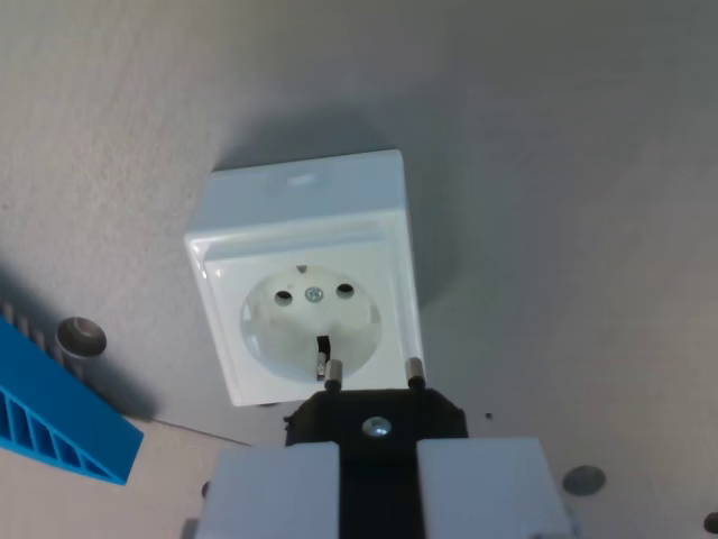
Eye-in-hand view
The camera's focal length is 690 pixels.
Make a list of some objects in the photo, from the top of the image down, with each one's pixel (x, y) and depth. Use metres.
white power socket: [291, 261]; 0.185 m
blue plastic part: [47, 416]; 0.236 m

